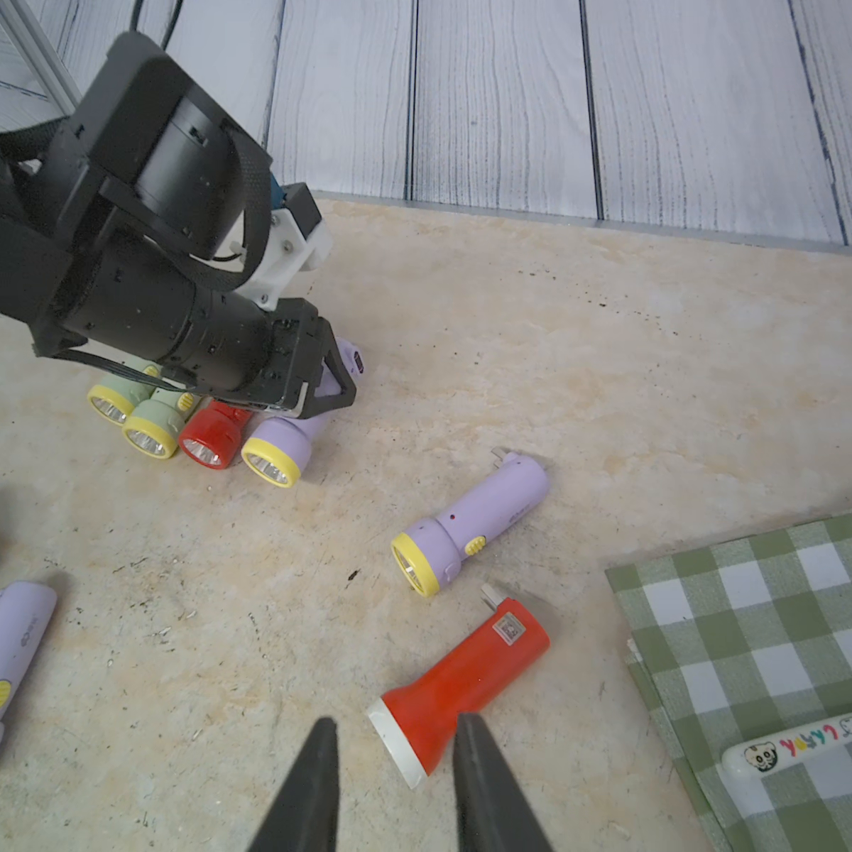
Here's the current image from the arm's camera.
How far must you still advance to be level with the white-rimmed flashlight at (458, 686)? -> 12.8 cm
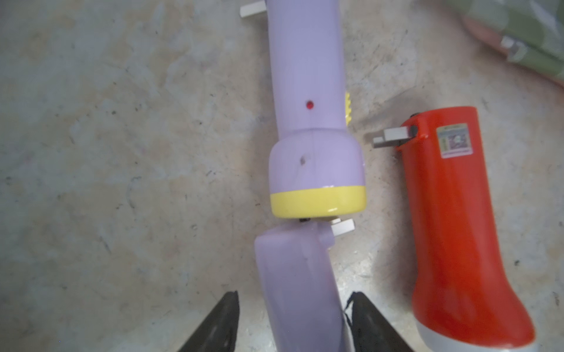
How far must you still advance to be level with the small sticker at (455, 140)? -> 3.2 cm
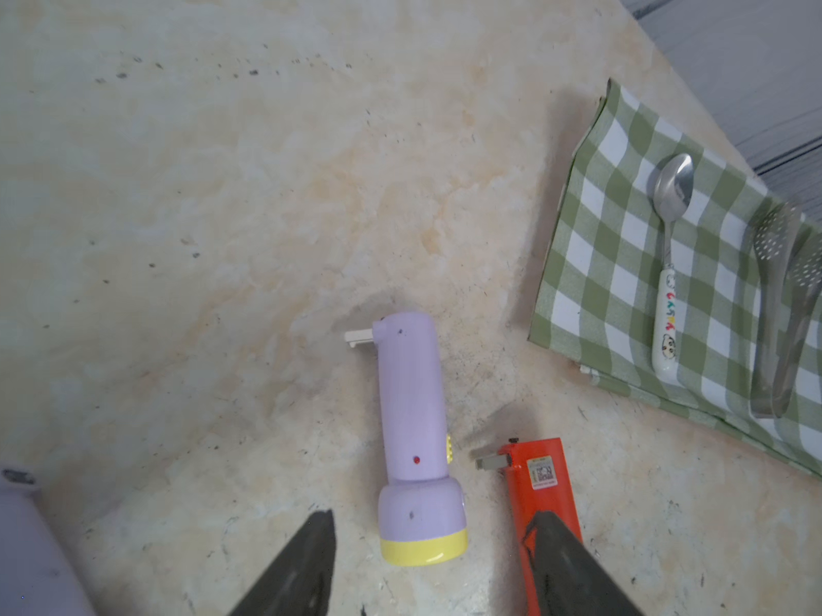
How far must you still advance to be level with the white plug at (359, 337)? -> 11.5 cm
